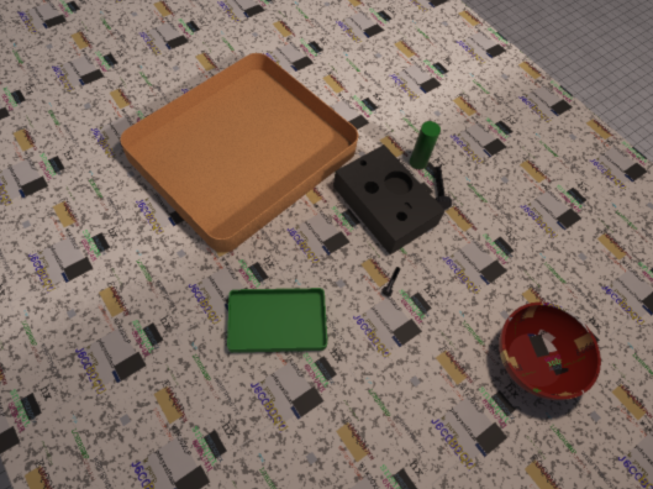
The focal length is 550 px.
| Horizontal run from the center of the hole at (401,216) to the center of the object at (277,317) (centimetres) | 23.7 |
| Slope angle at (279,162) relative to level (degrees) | 0 |
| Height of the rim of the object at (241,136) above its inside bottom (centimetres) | 4.0 |
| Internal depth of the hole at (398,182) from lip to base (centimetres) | 1.9 |
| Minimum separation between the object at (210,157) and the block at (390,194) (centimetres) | 1.9 |
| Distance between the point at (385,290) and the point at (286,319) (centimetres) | 14.8 |
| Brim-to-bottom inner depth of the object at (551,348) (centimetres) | 5.2 |
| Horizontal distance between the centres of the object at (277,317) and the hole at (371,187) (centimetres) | 24.6 |
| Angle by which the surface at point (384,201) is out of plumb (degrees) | 90 |
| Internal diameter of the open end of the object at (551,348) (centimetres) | 12.2 |
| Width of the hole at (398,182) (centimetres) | 4.5 |
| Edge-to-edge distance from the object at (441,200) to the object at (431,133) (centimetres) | 1.4 |
